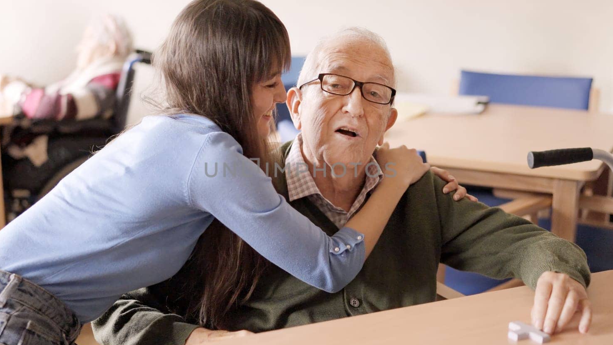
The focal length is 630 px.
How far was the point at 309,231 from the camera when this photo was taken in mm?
1150

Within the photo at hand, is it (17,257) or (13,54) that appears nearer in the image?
(17,257)

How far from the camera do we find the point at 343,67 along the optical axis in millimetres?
1417

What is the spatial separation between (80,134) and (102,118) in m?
0.14

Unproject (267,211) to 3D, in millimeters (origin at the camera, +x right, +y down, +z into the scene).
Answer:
(-68, 68, 1111)

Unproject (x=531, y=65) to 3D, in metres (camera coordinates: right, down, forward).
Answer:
(1.33, -0.63, 3.76)

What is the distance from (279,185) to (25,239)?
0.54 m

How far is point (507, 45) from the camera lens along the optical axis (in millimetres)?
3786

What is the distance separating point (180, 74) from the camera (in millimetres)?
1225

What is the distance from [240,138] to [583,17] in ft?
9.83

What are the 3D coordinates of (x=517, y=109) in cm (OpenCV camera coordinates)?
(101, -30, 304)

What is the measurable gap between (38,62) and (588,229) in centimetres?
371

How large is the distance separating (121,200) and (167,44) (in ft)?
1.08

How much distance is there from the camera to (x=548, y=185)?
2.03 meters

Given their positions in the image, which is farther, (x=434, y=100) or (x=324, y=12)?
(x=324, y=12)

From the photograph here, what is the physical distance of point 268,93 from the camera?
1266 millimetres

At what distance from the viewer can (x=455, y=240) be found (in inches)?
56.8

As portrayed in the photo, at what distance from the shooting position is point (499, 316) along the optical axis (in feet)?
3.48

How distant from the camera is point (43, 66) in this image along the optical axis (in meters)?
4.44

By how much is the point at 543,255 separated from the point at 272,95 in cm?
61

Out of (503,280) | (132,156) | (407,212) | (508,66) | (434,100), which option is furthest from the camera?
(508,66)

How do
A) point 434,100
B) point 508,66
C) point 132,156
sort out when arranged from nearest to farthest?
1. point 132,156
2. point 434,100
3. point 508,66

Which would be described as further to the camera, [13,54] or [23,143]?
[13,54]
